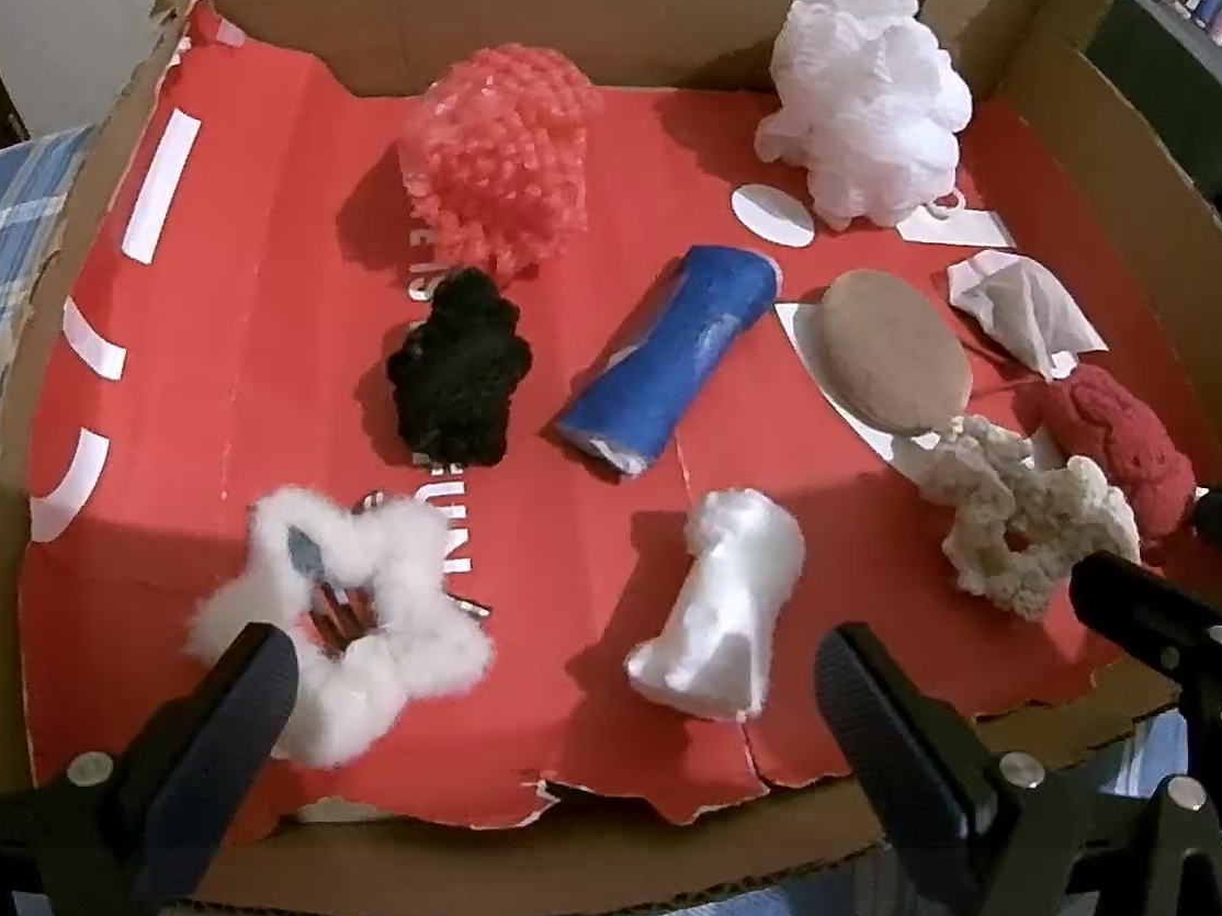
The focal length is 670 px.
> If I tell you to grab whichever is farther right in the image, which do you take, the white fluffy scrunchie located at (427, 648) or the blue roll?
The blue roll
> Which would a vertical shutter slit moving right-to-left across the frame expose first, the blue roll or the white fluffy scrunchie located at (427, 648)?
The blue roll
